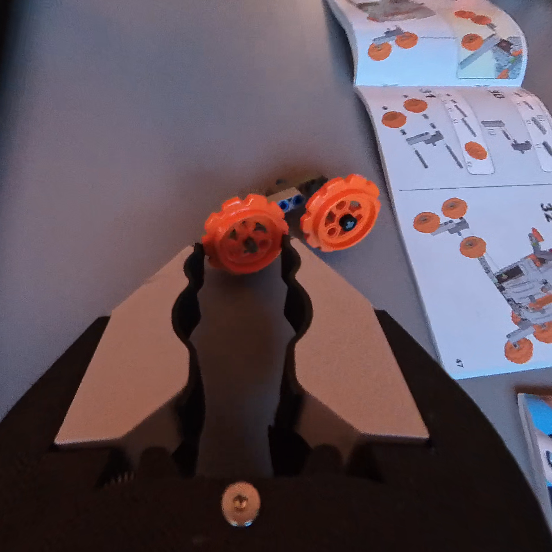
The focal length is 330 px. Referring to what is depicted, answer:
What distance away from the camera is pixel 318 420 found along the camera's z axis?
6.9 centimetres

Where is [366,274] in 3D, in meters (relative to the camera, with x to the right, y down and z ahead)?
(0.045, -0.001, 0.175)

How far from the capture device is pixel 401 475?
0.196 feet

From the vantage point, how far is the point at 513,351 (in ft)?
0.573

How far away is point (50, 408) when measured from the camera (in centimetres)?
6.4

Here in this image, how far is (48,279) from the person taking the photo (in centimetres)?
14.1

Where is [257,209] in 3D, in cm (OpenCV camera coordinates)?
(-0.9, -2.8, 13.4)

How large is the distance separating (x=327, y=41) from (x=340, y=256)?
6.44 inches

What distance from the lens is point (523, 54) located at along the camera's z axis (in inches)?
9.49

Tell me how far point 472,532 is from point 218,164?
174 millimetres

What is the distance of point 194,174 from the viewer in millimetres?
175

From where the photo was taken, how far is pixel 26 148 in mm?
161

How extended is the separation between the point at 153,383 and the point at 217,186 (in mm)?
127

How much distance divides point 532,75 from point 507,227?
0.465 feet

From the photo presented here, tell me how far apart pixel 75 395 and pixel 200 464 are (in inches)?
3.15

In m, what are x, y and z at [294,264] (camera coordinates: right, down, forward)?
(0.006, -0.004, 0.119)

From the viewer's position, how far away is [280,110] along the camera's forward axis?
203 millimetres

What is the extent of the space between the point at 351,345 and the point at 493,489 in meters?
0.037
